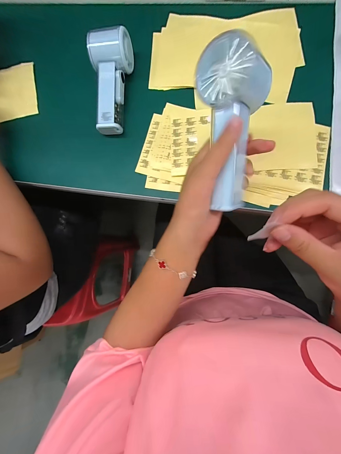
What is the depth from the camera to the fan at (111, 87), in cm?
32.6
